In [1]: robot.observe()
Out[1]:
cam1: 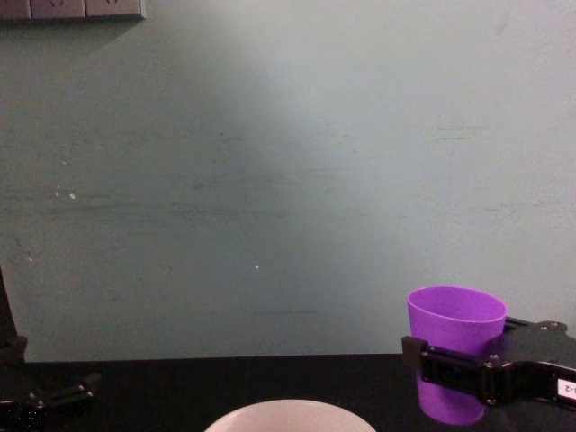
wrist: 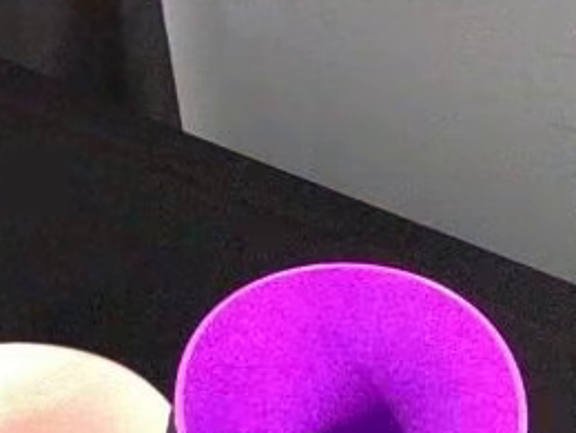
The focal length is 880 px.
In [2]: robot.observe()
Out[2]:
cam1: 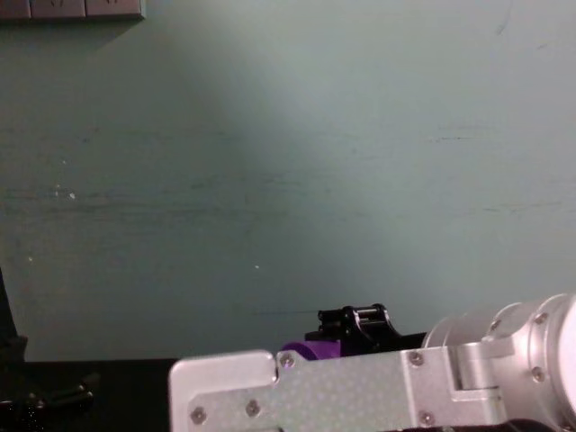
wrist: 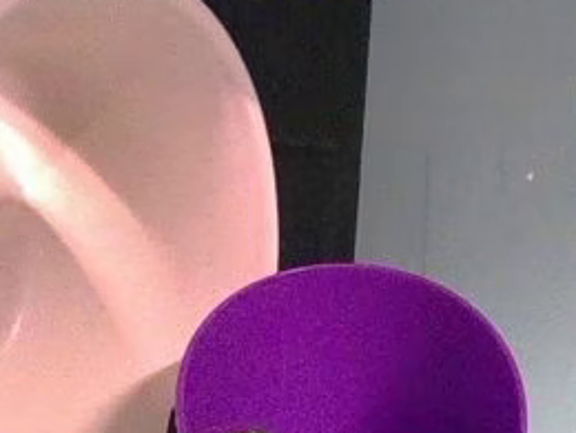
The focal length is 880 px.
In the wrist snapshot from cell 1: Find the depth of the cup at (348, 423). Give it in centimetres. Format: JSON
{"result_cm": 17.4}
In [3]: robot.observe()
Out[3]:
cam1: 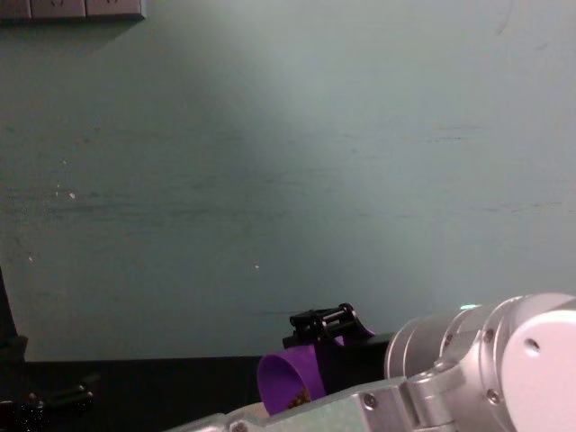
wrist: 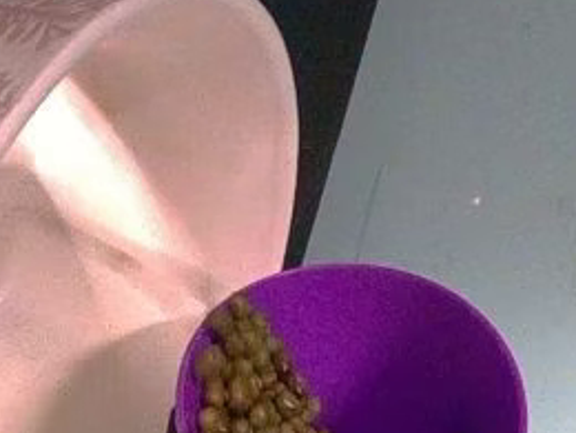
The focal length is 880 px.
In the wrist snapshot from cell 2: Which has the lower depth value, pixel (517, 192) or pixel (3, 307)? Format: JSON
{"result": "pixel (3, 307)"}
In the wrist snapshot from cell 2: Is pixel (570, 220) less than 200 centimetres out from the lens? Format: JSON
{"result": true}
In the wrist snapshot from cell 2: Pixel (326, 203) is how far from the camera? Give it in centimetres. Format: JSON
{"result_cm": 45.2}
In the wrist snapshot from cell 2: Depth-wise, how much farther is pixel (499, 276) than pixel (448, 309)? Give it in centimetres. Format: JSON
{"result_cm": 59.6}
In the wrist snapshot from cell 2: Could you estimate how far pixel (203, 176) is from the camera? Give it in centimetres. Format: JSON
{"result_cm": 23.1}
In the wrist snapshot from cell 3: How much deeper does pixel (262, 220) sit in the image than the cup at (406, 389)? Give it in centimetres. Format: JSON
{"result_cm": 6.2}
